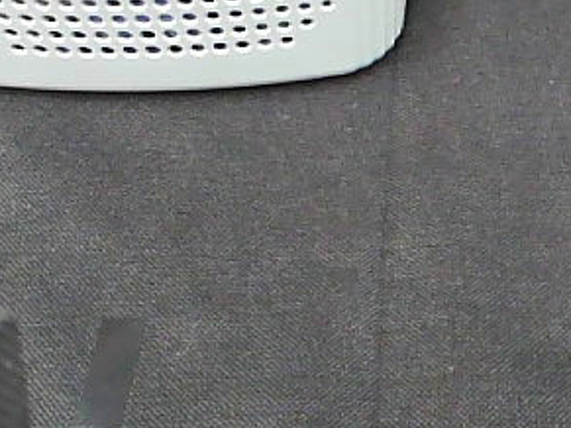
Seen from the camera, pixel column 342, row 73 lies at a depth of 46.3 cm.
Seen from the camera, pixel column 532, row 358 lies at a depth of 36.9 cm.
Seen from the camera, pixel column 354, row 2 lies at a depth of 42.0 cm.
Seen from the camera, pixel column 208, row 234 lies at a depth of 42.8 cm.
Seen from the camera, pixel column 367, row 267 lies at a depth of 40.5 cm.
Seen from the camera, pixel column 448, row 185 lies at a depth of 42.0 cm.
